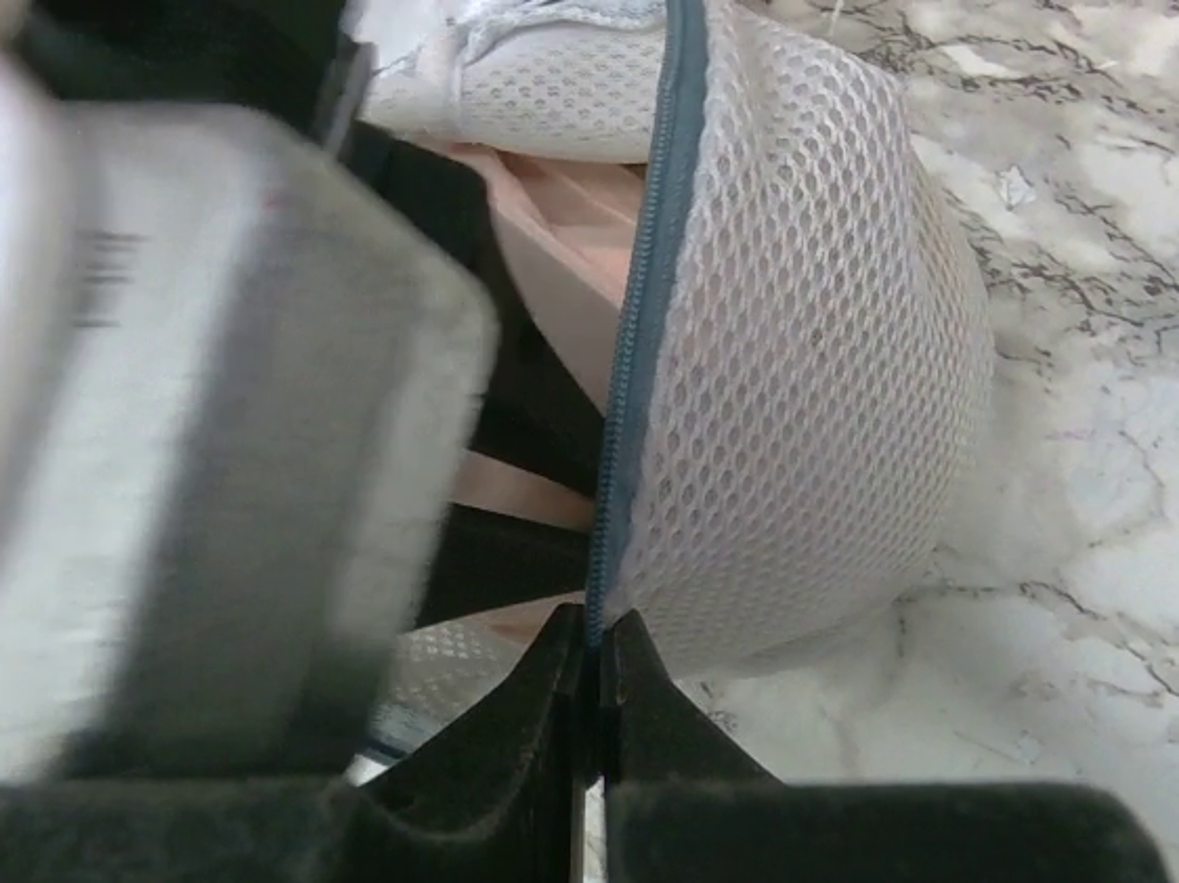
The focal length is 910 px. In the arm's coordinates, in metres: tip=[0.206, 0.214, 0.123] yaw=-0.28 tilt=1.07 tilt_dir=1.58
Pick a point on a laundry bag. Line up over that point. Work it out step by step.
Laundry bag: pixel (800, 351)
Where the gripper would land: (801, 620)
Error right in the picture: about 0.036 m
Error up in the picture: about 0.042 m
Picture right, in the arm's axes = (cos(yaw), sin(yaw)) = (cos(-0.28), sin(-0.28)) = (0.961, -0.276)
Picture up, in the arm's axes = (-sin(yaw), cos(yaw)) = (0.276, 0.961)
Move = error right * picture right + error up * picture up = 0.036 * (0.961, -0.276) + 0.042 * (0.276, 0.961) = (0.046, 0.030) m
Goal = tip + move = (0.206, 0.214) + (0.046, 0.030) = (0.252, 0.244) m
Distance to move = sqrt(0.046^2 + 0.030^2) = 0.055 m
Lined up already (within 0.02 m)? 0.055 >= 0.02, so no
